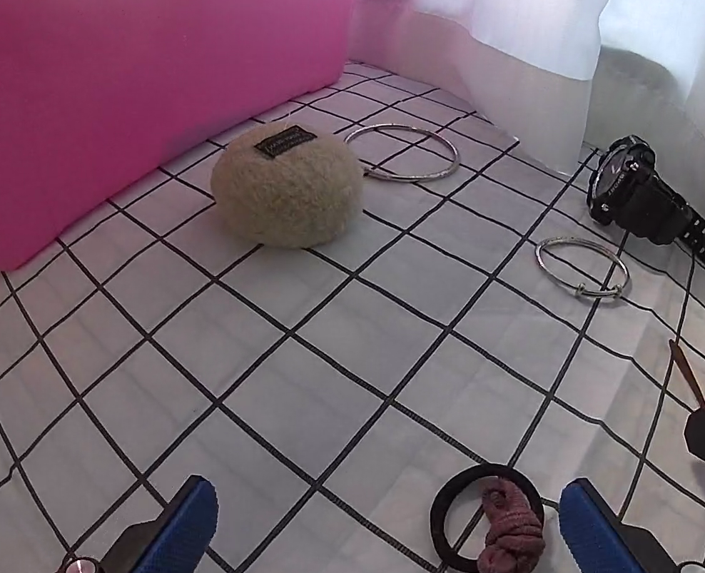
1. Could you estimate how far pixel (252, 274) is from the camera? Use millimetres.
191 mm
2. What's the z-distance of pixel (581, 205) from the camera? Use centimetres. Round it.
24 cm
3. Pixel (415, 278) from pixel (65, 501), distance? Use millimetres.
170 mm
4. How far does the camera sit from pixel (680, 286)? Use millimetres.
199 mm
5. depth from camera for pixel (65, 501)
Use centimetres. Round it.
12 cm
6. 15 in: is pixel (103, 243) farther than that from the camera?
no
